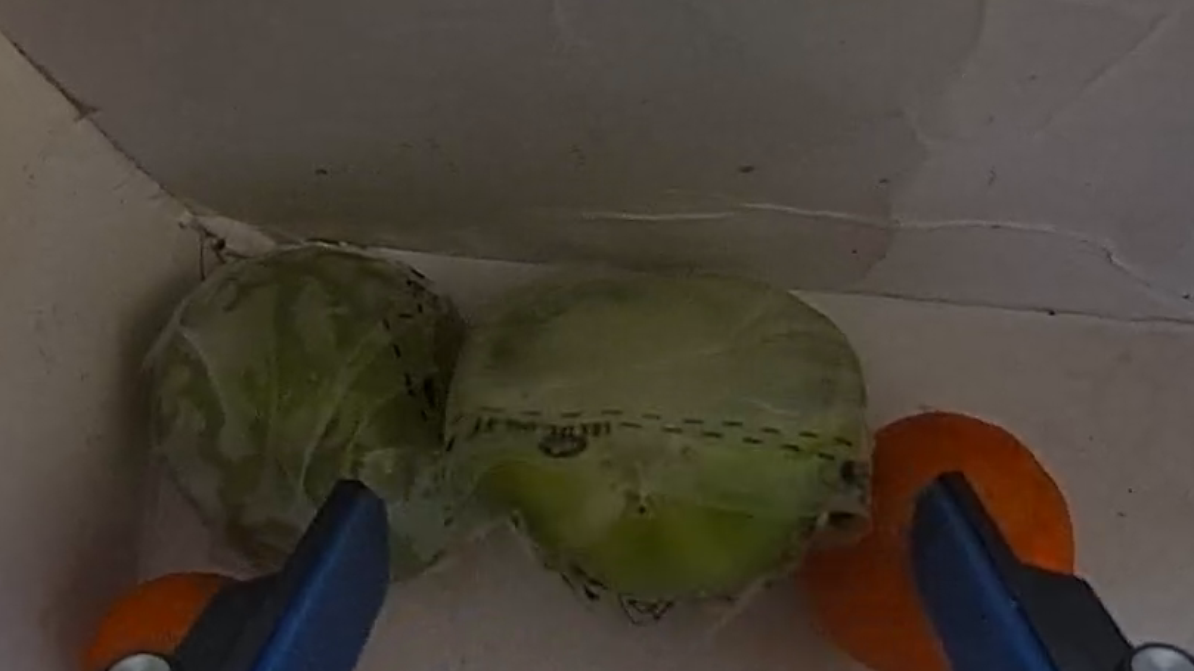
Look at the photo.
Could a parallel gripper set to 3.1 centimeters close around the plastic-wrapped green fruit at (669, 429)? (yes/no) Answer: no
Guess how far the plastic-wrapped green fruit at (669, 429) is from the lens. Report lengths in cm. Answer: approximately 11.9 centimeters
